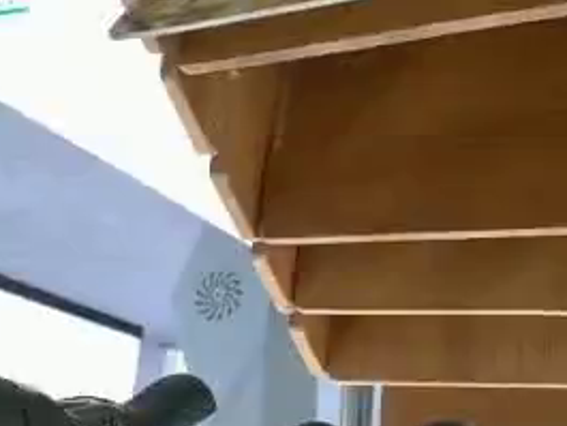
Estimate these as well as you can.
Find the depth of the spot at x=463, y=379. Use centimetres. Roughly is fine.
22
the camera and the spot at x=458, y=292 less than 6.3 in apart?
No.
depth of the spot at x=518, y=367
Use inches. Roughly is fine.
9
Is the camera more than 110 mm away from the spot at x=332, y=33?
Yes.
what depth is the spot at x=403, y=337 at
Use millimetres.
231
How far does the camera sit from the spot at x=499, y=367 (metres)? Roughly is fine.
0.22
